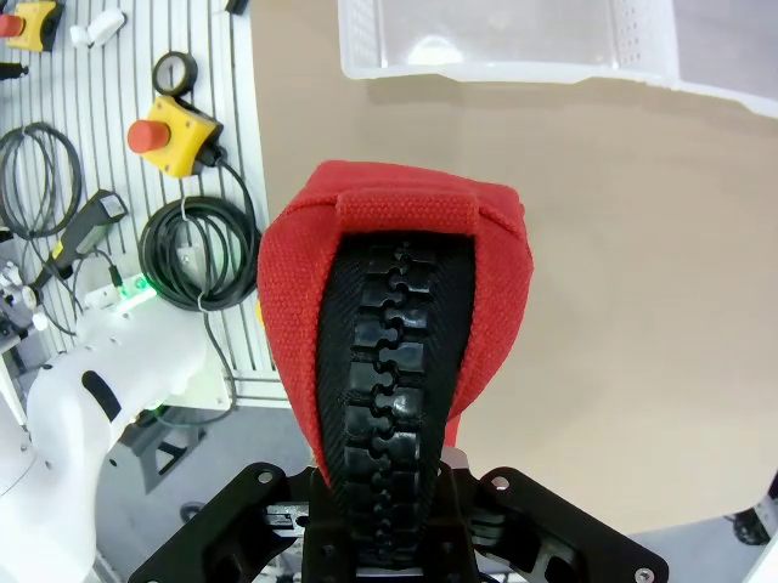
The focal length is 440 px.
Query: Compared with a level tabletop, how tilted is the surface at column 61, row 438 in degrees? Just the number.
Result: 67
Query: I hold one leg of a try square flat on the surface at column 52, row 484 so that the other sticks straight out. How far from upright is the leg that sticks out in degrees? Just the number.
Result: 86
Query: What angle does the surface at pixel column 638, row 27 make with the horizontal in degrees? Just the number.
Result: 80
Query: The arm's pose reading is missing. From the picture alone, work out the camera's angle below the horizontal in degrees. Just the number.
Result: 69
